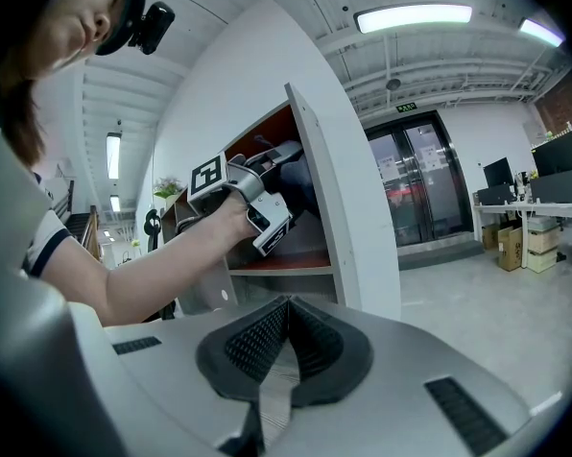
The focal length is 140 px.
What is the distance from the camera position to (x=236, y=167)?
17.3 centimetres

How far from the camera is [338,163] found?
11.17 inches

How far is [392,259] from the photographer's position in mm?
250

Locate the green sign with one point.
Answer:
[405,108]

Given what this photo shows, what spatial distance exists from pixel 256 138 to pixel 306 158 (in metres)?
0.15

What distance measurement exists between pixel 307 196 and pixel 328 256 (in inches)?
4.40

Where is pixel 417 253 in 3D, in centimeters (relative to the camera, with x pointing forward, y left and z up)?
(189.5, -218.9, -43.6)

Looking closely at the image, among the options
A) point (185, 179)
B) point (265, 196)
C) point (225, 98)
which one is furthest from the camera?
point (185, 179)

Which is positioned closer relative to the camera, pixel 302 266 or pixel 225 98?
pixel 302 266

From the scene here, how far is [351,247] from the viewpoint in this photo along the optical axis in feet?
0.93

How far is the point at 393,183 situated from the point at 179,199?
2.93m

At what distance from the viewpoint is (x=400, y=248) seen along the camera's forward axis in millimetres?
2083

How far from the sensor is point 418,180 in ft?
6.11

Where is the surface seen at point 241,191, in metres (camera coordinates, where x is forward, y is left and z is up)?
(0.165, 0.053, 0.044)

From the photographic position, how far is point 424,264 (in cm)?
175.0

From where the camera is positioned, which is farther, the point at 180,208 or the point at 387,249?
the point at 180,208

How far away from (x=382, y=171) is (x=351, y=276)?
2.81 m

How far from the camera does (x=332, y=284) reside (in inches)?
12.66
